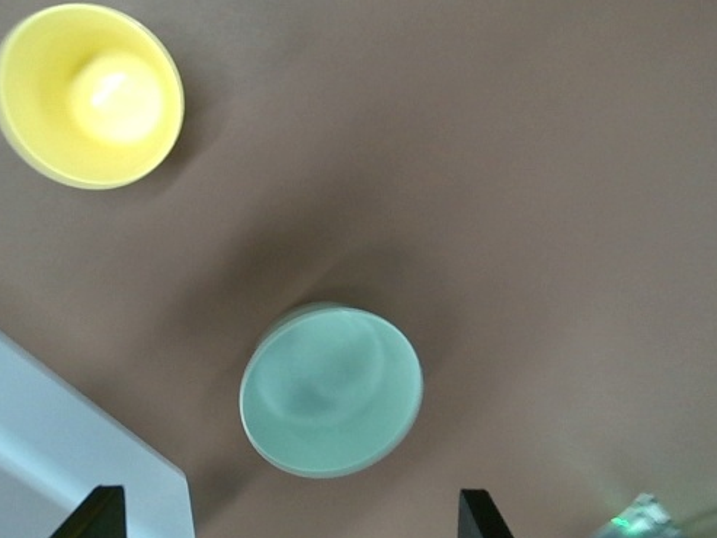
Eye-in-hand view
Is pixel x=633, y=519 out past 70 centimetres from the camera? no
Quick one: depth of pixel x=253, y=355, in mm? About 349 millimetres from the camera.
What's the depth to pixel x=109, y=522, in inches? About 5.3 inches from the camera.
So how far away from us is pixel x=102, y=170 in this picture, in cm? I'd say 27.7 centimetres.
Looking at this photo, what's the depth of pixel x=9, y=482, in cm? I'd say 36.1 centimetres.
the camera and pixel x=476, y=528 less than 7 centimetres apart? no
